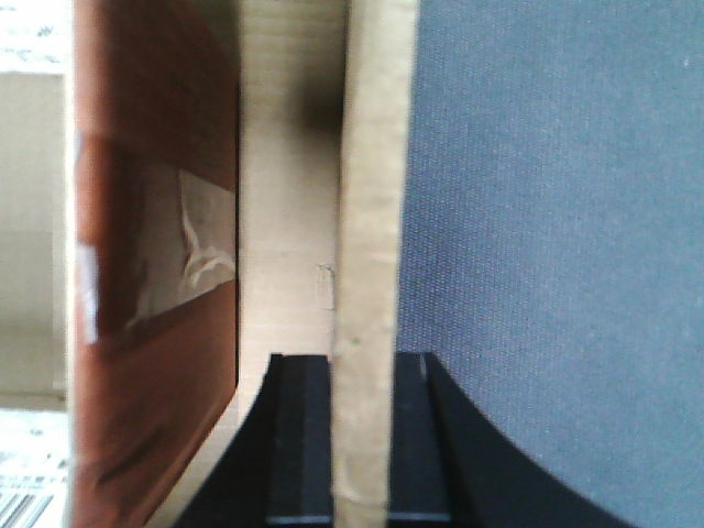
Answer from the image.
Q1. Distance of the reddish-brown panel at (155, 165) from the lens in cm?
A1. about 11.7 centimeters

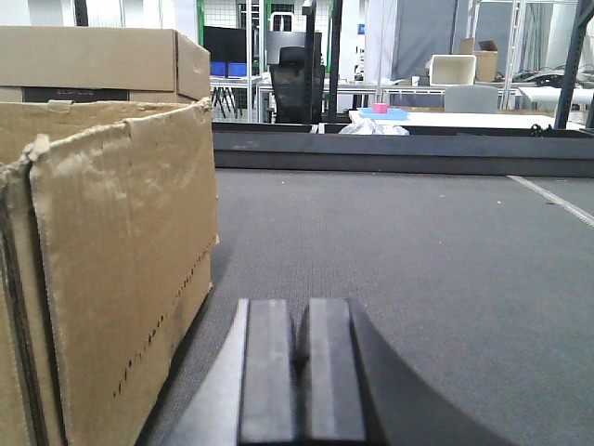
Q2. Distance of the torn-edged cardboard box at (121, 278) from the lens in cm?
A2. about 24.7 centimeters

